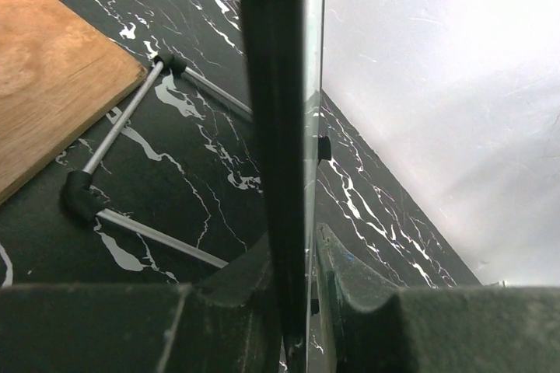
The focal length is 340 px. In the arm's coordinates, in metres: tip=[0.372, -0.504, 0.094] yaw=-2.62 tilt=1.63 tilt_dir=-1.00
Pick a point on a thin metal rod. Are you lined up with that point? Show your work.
Thin metal rod: at (89, 169)
Going straight down, the gripper lands at: (211, 291)
Offset right in the image ≈ -0.083 m
Offset up in the image ≈ 0.040 m
Image right, in the arm's axes = (cos(yaw), sin(yaw)) = (cos(-2.62), sin(-2.62)) = (-0.867, -0.498)
Image up, in the arm's axes = (-sin(yaw), cos(yaw)) = (0.498, -0.867)
Move = offset right × image right + offset up × image up = -0.083 × (-0.867, -0.498) + 0.040 × (0.498, -0.867) = (0.092, 0.007) m
New position = tip + move = (0.372, -0.504) + (0.092, 0.007) = (0.464, -0.497) m
Length of the move = √(0.092² + 0.007²) = 0.092 m
Lined up (within 0.02 m)? 0.092 ≥ 0.02, so no
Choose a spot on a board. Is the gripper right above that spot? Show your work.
Board: at (59, 74)
Going straight down, the gripper lands at: (211, 291)
Offset right in the image ≈ -0.120 m
Offset up in the image ≈ 0.079 m
Image right, in the arm's axes = (cos(yaw), sin(yaw)) = (cos(-2.62), sin(-2.62)) = (-0.867, -0.498)
Image up, in the arm's axes = (-sin(yaw), cos(yaw)) = (0.498, -0.867)
Move = offset right × image right + offset up × image up = -0.120 × (-0.867, -0.498) + 0.079 × (0.498, -0.867) = (0.143, -0.009) m
New position = tip + move = (0.372, -0.504) + (0.143, -0.009) = (0.515, -0.513) m
Length of the move = √(0.143² + (-0.009)²) = 0.143 m
Lined up (within 0.02 m)? 0.143 ≥ 0.02, so no
